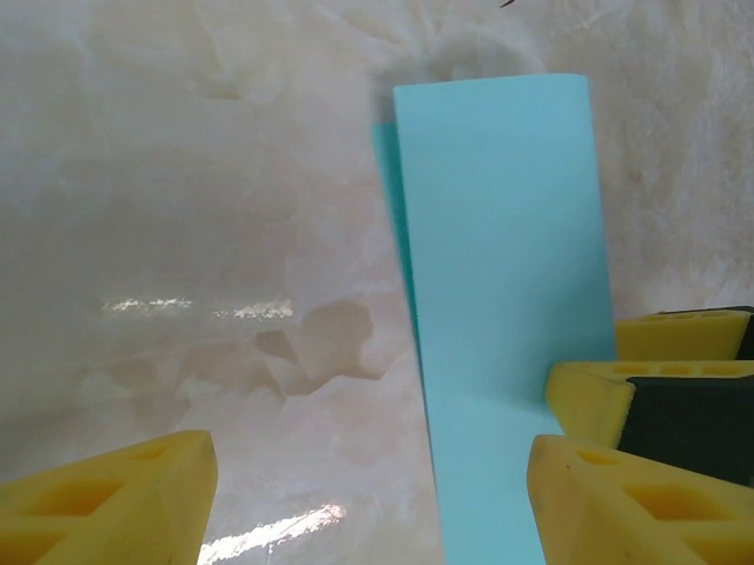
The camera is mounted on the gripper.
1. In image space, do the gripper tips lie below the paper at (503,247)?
Yes.
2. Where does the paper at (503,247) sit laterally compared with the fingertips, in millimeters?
Around 45 millimeters right.
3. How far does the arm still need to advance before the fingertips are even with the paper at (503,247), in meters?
That'd be 0.081 meters.
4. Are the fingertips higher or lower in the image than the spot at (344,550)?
In the image, the fingertips appear higher than the spot at (344,550).
